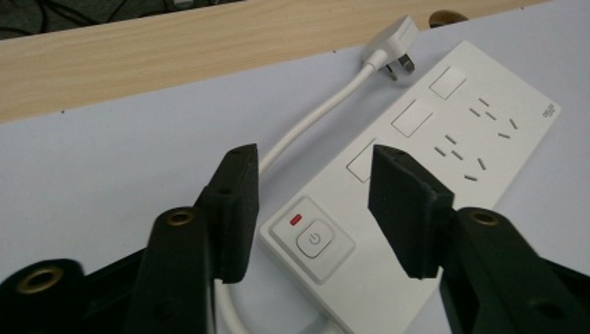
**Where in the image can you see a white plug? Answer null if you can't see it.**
x=393, y=38

